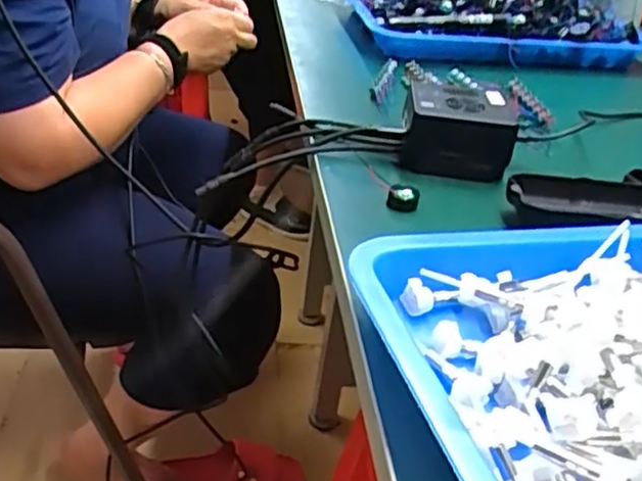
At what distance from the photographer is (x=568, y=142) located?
0.633m

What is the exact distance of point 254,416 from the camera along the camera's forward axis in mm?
1519

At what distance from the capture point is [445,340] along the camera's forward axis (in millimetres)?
351

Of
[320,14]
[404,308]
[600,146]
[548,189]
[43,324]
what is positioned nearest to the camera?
[404,308]

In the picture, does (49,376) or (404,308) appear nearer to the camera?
(404,308)

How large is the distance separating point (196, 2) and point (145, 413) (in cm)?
56.3

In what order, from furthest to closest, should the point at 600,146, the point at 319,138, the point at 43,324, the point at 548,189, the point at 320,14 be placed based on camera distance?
the point at 320,14, the point at 43,324, the point at 600,146, the point at 319,138, the point at 548,189

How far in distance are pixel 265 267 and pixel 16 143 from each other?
1.093 feet

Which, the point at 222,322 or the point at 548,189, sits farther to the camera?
the point at 222,322

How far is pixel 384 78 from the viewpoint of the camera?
72.0cm

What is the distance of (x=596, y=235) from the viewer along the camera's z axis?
1.405ft

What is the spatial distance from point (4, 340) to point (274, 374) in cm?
76.0

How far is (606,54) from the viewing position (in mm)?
837

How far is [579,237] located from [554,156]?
213 millimetres

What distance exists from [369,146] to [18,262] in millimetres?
409

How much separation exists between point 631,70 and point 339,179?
499 millimetres

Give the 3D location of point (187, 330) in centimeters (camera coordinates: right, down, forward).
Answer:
(-16.6, 11.2, 85.6)

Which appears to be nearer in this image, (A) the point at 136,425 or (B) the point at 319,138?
(B) the point at 319,138

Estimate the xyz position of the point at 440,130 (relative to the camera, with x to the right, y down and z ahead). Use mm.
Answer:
(89, -83, 540)

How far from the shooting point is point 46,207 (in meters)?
0.817

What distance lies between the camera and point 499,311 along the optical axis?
37.7 cm

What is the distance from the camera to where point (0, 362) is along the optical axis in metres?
1.338

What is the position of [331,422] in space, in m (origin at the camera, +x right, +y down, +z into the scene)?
(0.018, 0.337, 1.304)
